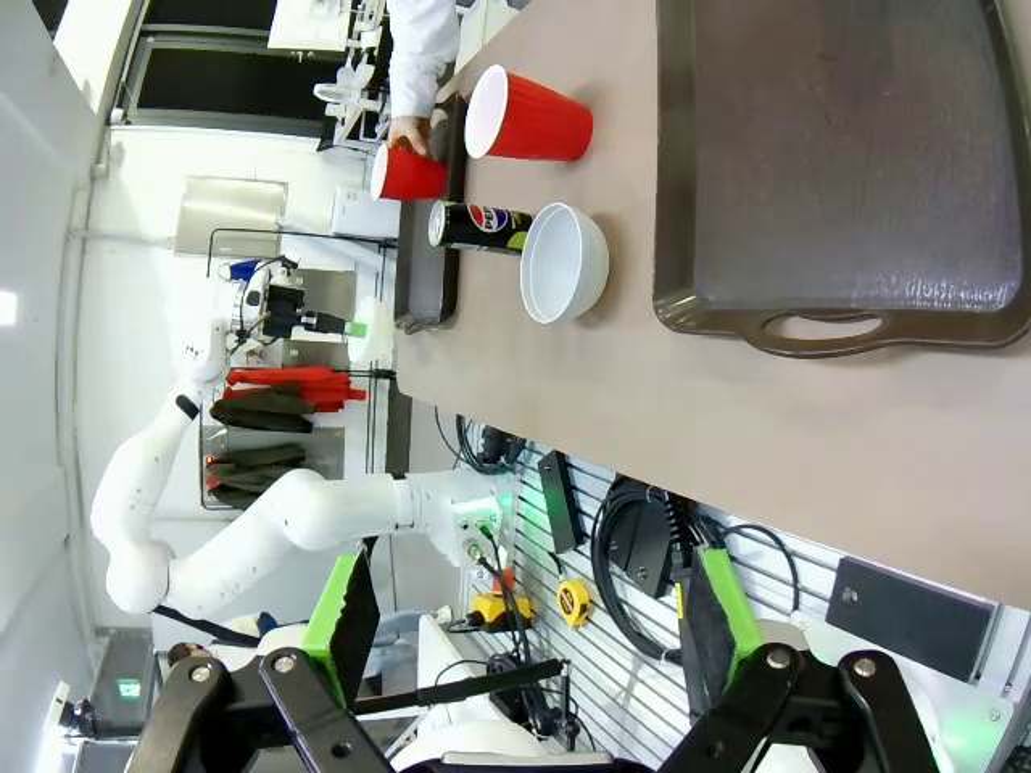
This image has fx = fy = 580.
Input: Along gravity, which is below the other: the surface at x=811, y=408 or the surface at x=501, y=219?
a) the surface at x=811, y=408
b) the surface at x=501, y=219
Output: a
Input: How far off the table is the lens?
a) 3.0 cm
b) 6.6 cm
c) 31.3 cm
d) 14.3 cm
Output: c
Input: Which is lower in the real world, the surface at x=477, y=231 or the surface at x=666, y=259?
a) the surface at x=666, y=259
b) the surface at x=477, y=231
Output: a
